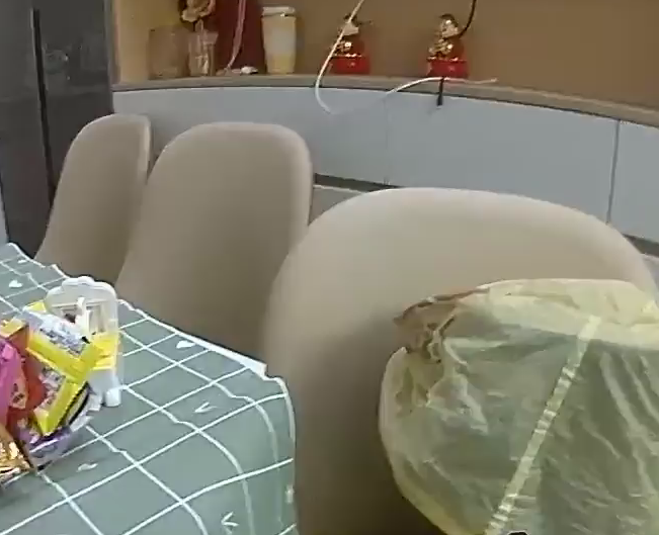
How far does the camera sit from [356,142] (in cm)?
117.2

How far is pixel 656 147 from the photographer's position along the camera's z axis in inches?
33.22

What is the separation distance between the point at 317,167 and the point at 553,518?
969 millimetres

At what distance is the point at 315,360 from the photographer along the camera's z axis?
55.8cm

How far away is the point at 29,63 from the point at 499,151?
1547mm

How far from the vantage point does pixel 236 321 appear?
3.776ft

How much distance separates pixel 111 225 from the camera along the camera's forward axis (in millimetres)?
1443

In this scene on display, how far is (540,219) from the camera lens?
1.874ft

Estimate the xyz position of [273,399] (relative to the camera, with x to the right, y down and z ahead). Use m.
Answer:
(-0.040, 0.095, 0.442)

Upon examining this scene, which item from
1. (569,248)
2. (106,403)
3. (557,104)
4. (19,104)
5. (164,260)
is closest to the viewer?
(106,403)

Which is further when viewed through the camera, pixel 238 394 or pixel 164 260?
pixel 164 260

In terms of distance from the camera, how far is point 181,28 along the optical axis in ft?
5.268

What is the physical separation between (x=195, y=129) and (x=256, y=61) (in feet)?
1.568

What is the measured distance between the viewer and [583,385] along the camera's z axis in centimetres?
35.0

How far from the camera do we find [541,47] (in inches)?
46.63

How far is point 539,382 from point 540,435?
0.032 metres

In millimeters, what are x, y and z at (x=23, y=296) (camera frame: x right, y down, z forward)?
(-339, 23, 640)

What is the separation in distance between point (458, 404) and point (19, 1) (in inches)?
79.13

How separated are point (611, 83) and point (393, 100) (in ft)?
1.462

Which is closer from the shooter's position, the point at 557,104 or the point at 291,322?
the point at 291,322

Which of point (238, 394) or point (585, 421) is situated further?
point (238, 394)

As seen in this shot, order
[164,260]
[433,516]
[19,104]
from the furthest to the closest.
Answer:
[19,104]
[164,260]
[433,516]

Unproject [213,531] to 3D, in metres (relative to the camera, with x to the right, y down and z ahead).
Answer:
(-0.065, 0.146, 0.323)
